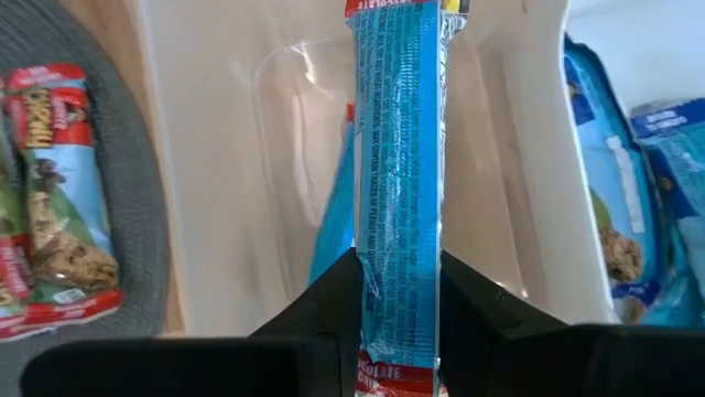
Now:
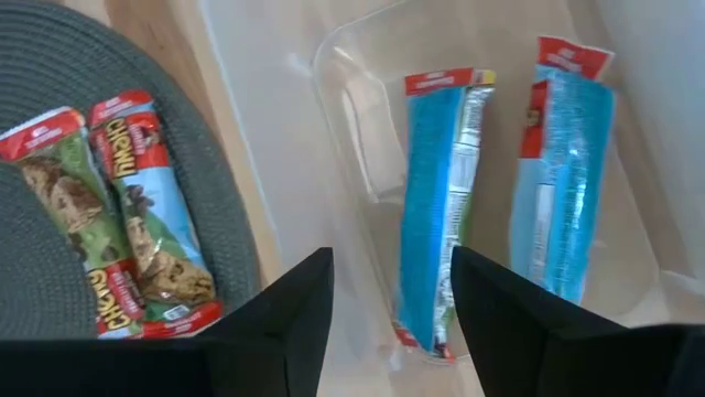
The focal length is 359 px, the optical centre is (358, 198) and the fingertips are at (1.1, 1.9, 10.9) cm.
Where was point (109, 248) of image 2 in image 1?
[4, 220]
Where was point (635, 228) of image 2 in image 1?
[510, 266]
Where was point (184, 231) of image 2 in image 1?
[95, 213]
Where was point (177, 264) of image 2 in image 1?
[80, 246]
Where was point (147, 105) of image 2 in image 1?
[77, 81]
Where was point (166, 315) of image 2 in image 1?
[57, 298]
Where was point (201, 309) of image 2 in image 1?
[98, 295]
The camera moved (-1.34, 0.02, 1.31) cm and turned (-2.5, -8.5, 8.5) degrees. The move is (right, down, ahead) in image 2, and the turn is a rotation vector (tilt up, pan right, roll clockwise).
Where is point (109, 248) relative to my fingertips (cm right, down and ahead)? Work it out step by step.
In image 1: (4, 220)
Lens distortion: small
Without the rotation = (4, 220) rotated by (2.5, 8.5, -8.5) degrees = (102, 245)
Shift in x = 102 - 109 = -7 px, too small to triangulate
Depth by eye ~ 17.6 cm
Right of the camera ~ -12.4 cm
Down from the camera ~ 2.5 cm
Offset = (right, down, depth) - fingertips = (-12.4, 2.5, 17.6) - (1.1, 1.9, 10.9) = (-13.5, 0.6, 6.7) cm
Between the fingers? no
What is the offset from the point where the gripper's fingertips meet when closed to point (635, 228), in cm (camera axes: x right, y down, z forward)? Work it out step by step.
In image 1: (510, 266)
Lens distortion: small
Without the rotation = (510, 266) rotated by (2.5, 8.5, -8.5) degrees = (584, 226)
Shift in x = 584 - 635 = -51 px
Pixels from centre = 584 - 358 = 226 px
Depth = (focal length * move right - pixels from centre * move ahead) / shift = (359 * (-1.34) - 226 * 1.31) / (-51) = (-481.06 - 296.06) / (-51) = -777.12 / (-51) = 15.2 cm
Right of the camera ~ 11.9 cm
Down from the camera ~ 1.3 cm
Offset = (right, down, depth) - fingertips = (11.9, 1.3, 15.2) - (1.1, 1.9, 10.9) = (10.8, -0.6, 4.3) cm
Between the fingers? no
